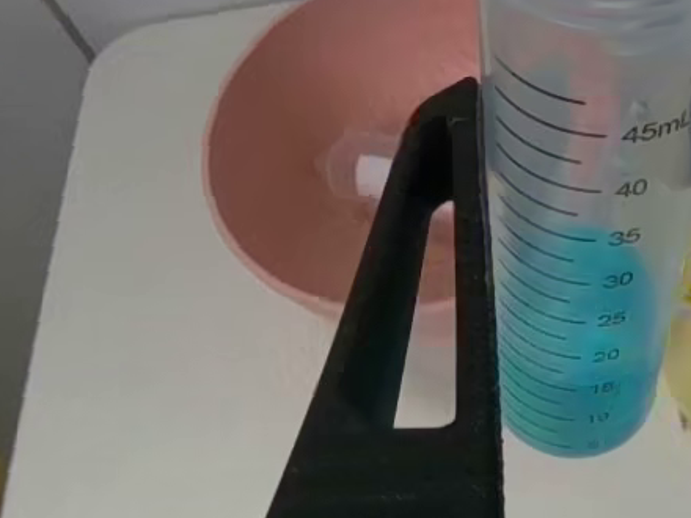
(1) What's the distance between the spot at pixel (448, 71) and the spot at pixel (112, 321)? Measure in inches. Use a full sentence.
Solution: A straight line from the spot at pixel (448, 71) to the spot at pixel (112, 321) would be 6.7 in long.
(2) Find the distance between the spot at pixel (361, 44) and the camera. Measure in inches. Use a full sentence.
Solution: The spot at pixel (361, 44) sits 15.6 in from the camera.
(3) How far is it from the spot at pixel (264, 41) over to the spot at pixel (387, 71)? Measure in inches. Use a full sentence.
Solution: From the spot at pixel (264, 41) to the spot at pixel (387, 71) it is 2.1 in.
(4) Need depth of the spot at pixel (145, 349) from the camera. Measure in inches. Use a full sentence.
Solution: In this image, the depth of the spot at pixel (145, 349) is roughly 16.8 in.
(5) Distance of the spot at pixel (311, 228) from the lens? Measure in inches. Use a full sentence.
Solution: Seen from the camera, the spot at pixel (311, 228) lies at a depth of 15.5 in.
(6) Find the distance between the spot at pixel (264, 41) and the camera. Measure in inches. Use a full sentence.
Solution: From where the picture was taken, the spot at pixel (264, 41) is about 14.9 in away.
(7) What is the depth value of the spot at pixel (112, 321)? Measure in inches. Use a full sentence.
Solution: The camera depth at the spot at pixel (112, 321) is 17.3 in.
